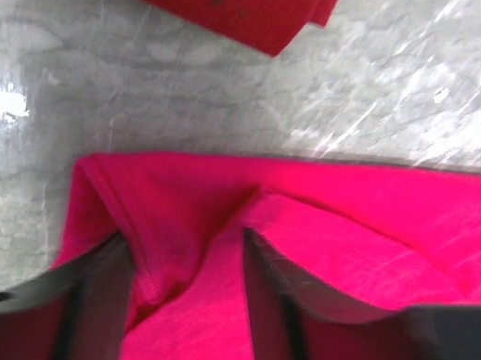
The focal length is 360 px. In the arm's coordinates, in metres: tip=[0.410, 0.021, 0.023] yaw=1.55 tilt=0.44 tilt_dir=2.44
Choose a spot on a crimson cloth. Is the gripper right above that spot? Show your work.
Crimson cloth: at (397, 238)
Where the gripper would land: (189, 233)
Gap right in the picture ≈ 0.114 m
Gap up in the picture ≈ -0.029 m
Picture right, in the arm's axes = (cos(yaw), sin(yaw)) = (cos(1.55), sin(1.55)) = (0.021, 1.000)
Picture up, in the arm's axes = (-sin(yaw), cos(yaw)) = (-1.000, 0.021)
Move = gap right × picture right + gap up × picture up = 0.114 × (0.021, 1.000) + (-0.029) × (-1.000, 0.021) = (0.031, 0.113) m
Goal = tip + move = (0.410, 0.021) + (0.031, 0.113) = (0.441, 0.134) m
Length of the move = √(0.031² + 0.113²) = 0.117 m
Lined up (within 0.02 m)? 0.117 ≥ 0.02, so no
